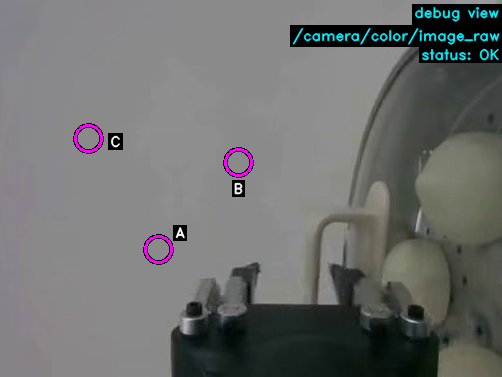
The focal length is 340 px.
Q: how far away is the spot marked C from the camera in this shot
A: 51.1cm
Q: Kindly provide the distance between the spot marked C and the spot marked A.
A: 19.1cm
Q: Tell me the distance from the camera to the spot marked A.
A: 52.2cm
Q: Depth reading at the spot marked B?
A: 50.7cm
